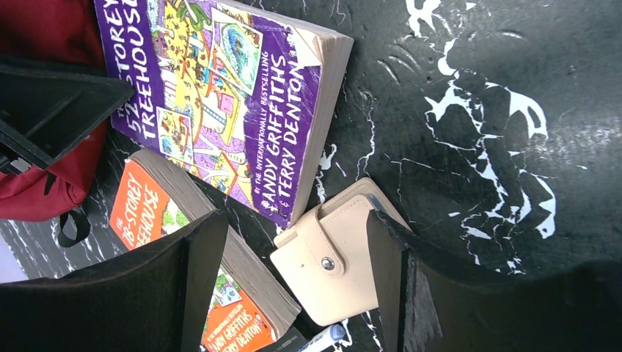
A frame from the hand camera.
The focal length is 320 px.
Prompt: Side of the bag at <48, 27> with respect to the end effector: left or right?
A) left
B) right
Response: A

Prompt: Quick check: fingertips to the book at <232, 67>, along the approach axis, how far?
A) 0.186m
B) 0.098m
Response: B

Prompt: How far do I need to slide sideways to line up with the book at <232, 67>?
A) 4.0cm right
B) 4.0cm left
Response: B

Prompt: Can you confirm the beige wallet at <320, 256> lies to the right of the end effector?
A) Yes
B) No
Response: A

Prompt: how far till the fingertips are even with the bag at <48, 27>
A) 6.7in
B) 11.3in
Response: A

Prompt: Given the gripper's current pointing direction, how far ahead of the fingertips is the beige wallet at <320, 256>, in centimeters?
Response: 1.7cm

